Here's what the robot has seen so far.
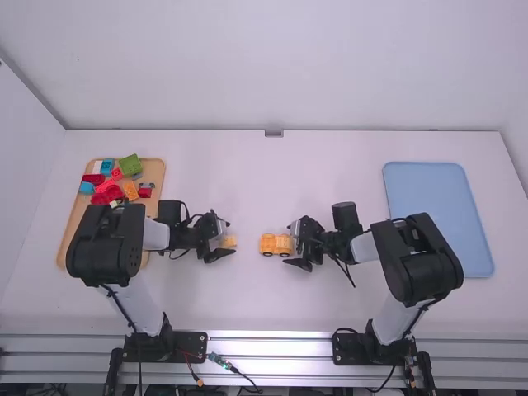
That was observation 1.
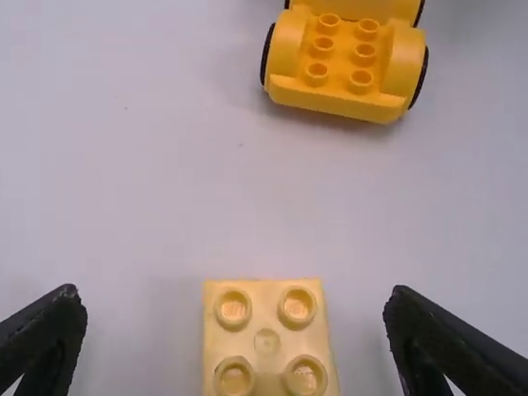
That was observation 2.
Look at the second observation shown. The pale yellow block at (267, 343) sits 12 millimetres from the gripper's fingertips.
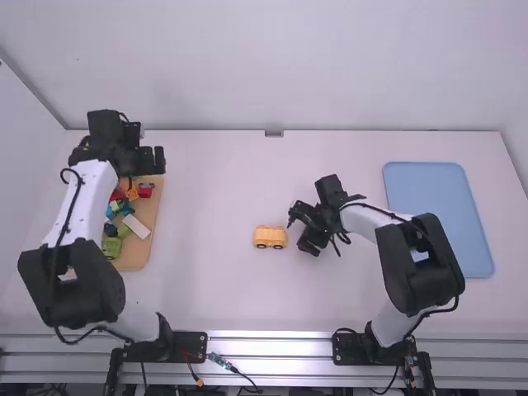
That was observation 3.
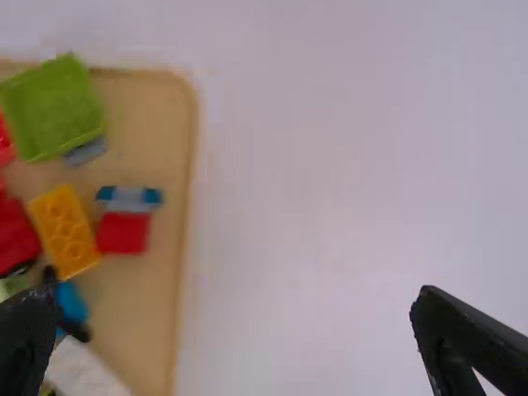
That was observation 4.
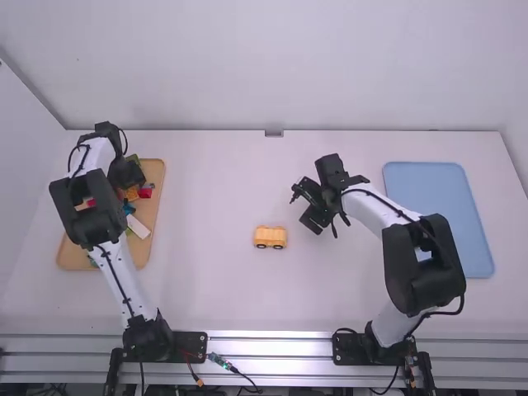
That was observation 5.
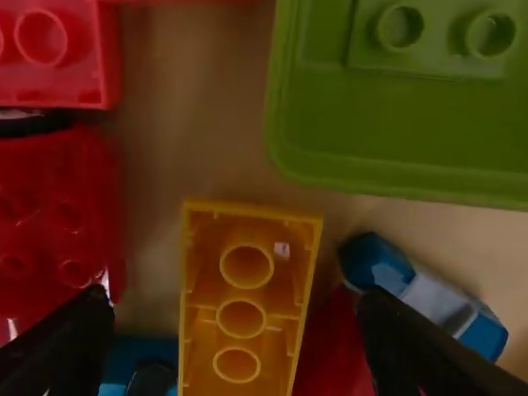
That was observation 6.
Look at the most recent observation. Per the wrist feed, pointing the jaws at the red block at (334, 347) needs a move down.
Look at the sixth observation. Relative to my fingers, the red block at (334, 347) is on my right.
